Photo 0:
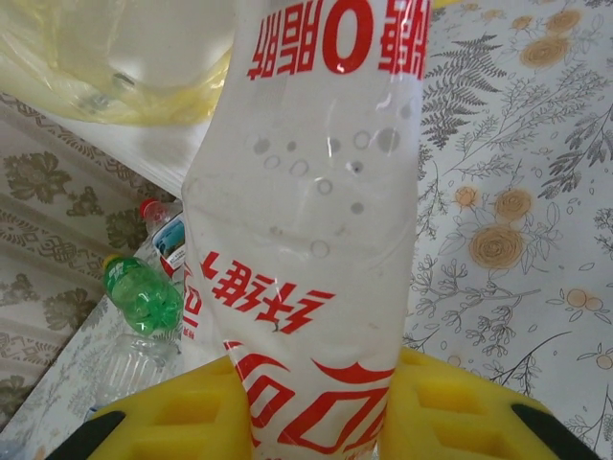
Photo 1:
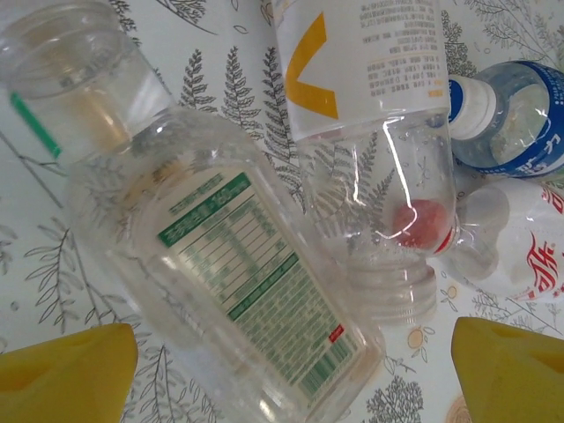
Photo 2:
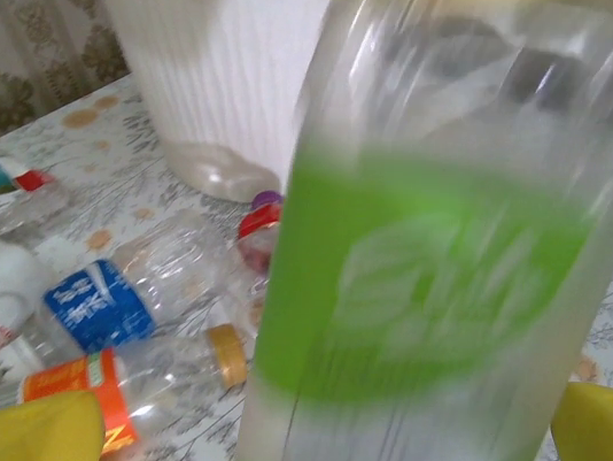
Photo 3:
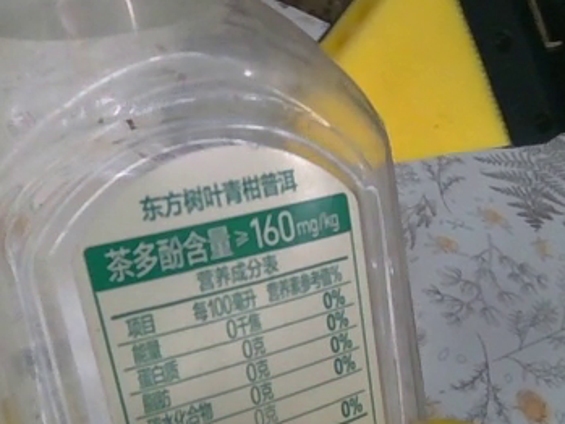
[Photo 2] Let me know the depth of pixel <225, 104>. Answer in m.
approx. 0.346 metres

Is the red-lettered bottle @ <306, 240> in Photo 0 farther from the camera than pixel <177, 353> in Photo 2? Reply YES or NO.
NO

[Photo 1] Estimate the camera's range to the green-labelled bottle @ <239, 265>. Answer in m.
approx. 0.094 metres

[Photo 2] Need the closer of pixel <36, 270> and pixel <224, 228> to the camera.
pixel <36, 270>

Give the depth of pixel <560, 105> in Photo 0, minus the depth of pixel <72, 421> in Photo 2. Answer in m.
0.242 metres

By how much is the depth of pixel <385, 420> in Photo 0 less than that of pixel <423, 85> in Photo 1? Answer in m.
0.049 metres

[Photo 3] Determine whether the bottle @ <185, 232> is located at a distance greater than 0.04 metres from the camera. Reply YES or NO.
YES

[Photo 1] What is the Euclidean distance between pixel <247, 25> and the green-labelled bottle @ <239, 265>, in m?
approx. 0.124 metres

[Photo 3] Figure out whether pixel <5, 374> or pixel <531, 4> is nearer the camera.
pixel <5, 374>

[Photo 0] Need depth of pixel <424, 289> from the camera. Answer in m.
approx. 0.310 metres

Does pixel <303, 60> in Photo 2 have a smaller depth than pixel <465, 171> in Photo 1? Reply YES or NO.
NO

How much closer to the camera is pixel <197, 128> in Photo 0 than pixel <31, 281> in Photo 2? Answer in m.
0.055 metres

